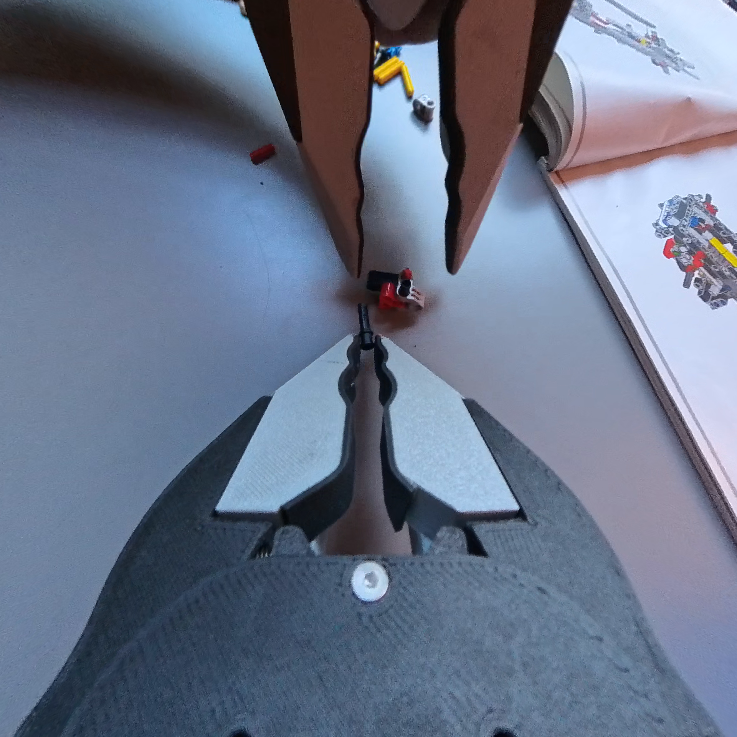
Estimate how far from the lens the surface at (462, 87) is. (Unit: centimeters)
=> around 11 centimeters
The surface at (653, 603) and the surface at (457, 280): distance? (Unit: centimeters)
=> around 18 centimeters
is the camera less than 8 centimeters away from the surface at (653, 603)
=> no
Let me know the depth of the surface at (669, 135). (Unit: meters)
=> around 0.19 meters
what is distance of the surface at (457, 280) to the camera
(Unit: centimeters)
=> around 18 centimeters
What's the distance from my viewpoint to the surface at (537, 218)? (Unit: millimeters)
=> around 190 millimeters
